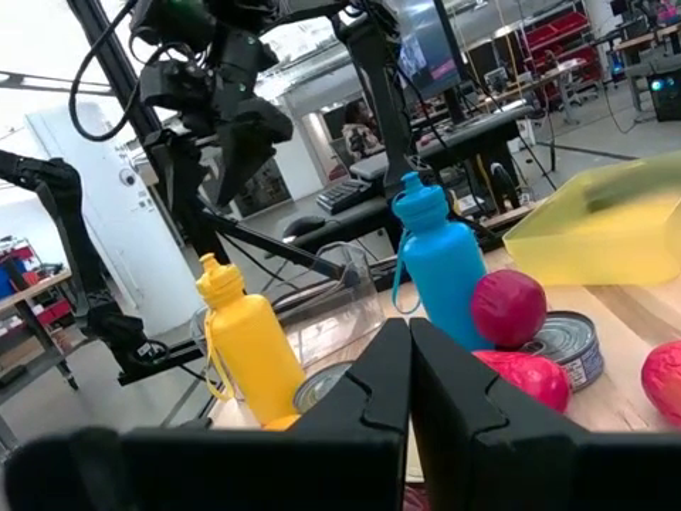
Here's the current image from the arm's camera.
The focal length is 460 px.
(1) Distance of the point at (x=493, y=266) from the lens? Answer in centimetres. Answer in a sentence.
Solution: Its depth is about 68.0 cm.
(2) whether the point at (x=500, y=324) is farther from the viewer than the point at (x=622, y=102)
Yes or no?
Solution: No.
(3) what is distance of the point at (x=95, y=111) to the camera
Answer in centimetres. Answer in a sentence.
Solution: The camera is 435.0 cm from the point at (x=95, y=111).
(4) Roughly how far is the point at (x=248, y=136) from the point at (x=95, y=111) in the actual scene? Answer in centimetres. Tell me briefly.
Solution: Straight line: 461.3 cm.
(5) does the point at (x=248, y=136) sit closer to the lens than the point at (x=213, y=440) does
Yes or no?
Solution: No.
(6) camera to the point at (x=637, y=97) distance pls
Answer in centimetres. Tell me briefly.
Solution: Depth: 515.8 cm.
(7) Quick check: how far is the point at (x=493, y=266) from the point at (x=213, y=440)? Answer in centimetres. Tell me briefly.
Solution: approx 68.7 cm
